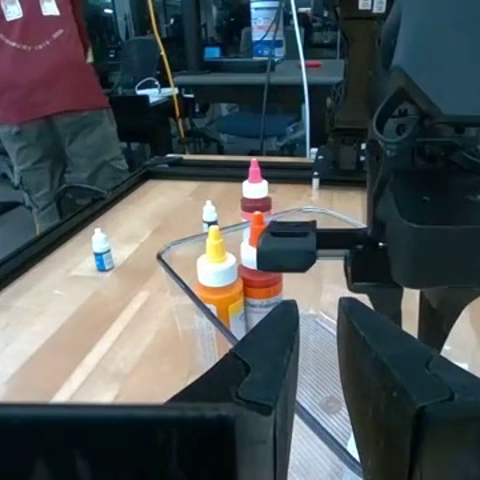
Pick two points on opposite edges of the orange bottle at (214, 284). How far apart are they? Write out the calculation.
Actual size ≈ 3.3 cm
Edges: (195, 290), (238, 278)
Size in pixels = √((238 − 195)² + (290 − 278)²) = 45 px
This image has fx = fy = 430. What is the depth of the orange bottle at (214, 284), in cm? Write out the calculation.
Distance = focal length × actual size ÷ size in pixels = 430 × 3.3 ÷ 45 = 31.5 cm
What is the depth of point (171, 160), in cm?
85.2
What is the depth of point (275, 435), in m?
0.058
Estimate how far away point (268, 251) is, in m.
0.234
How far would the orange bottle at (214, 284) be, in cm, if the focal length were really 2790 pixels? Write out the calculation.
Distance = focal length × actual size ÷ size in pixels = 2790 × 3.3 ÷ 45 = 204.6 cm
